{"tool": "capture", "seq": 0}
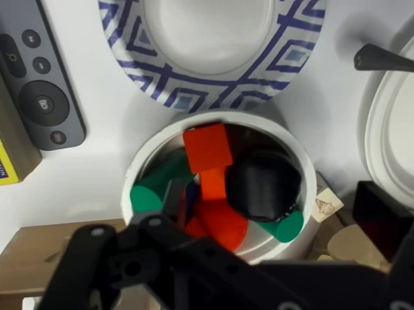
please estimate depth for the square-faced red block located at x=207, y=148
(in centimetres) Estimated at 22 centimetres.
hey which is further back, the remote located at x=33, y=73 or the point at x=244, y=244 Looks like the point at x=244, y=244.
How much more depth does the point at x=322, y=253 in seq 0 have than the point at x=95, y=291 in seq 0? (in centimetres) Close to 22 centimetres.
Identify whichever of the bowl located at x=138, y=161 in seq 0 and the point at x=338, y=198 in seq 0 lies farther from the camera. The point at x=338, y=198 in seq 0 is deeper.
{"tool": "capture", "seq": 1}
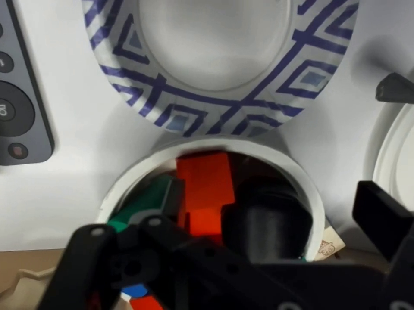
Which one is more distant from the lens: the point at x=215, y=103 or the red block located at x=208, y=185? Probably the point at x=215, y=103.
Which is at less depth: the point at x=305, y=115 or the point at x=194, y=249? The point at x=194, y=249 is the nearer one.
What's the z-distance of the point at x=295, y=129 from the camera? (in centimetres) It's 25 centimetres away.
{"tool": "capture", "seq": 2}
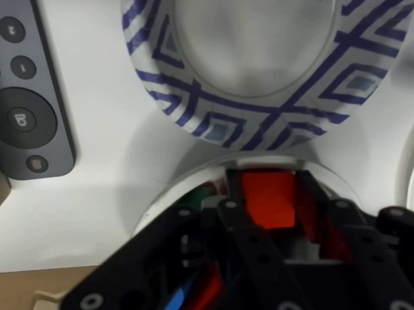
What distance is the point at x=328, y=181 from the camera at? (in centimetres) I'd estimate 18 centimetres.
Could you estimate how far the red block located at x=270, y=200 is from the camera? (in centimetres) 16 centimetres, roughly.
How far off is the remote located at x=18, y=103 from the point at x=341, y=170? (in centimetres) It comes to 23 centimetres.
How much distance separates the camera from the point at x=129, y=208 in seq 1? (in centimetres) It's roughly 20 centimetres from the lens.
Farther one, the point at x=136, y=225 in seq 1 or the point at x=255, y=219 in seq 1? That's the point at x=255, y=219 in seq 1.
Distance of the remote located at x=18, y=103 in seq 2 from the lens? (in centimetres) Around 18 centimetres.
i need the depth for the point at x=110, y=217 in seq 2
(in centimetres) I'd say 24 centimetres.
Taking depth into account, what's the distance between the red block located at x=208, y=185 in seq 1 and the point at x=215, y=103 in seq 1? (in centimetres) The distance is about 6 centimetres.
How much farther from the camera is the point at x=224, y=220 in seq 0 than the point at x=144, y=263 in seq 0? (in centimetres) It's 16 centimetres deeper.
